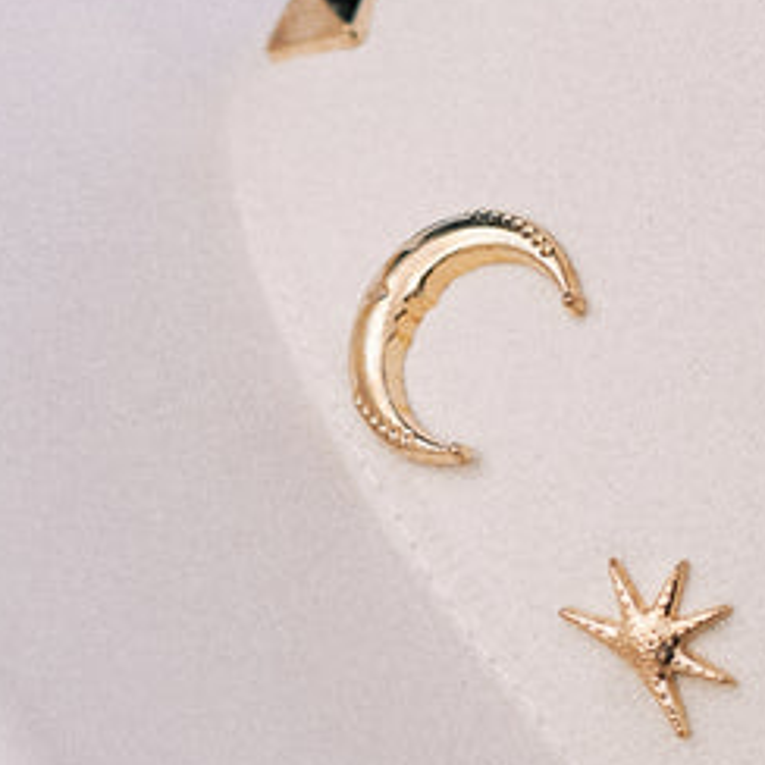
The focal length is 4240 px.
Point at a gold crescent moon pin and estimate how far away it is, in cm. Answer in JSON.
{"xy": [415, 302], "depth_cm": 41.4}
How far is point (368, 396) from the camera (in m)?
0.415
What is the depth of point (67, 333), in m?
0.421
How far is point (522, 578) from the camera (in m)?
0.408
